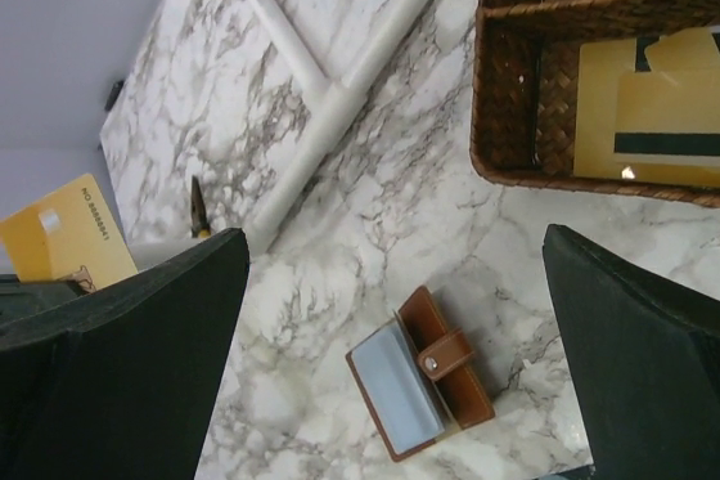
Suppose the image is cut in two down the middle and only the right piece is saved. Is the thin yellow card at x=61, y=238 in the saved piece? No
Sweeping upward from the bottom border of the picture, would the thin yellow card at x=61, y=238 be reached after the wallet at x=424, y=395? Yes
Trimming the image upward from its lower edge, which of the wallet or the thin yellow card at x=61, y=238 is the first to be trimmed off? The wallet
If you kept only the pixel columns with index above width / 2, would the thin yellow card at x=61, y=238 still be visible? No
If a fog effect that thickens with distance were added to this image, which of the thin yellow card at x=61, y=238 or the wallet would stay more clearly visible? The thin yellow card
To focus on the thin yellow card at x=61, y=238 instead of the wallet, should a photographer set the lens nearer or farther? Nearer
